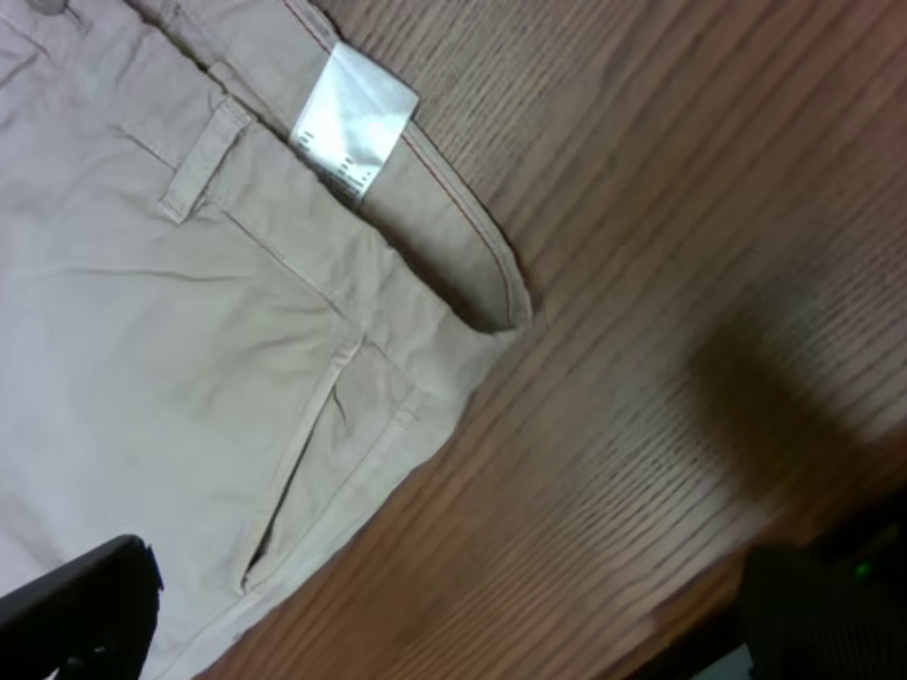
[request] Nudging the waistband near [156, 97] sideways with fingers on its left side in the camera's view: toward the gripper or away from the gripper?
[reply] Toward the gripper
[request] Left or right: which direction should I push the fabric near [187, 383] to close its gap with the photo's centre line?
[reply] Right
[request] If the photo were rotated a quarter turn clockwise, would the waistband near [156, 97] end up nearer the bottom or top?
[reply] Top
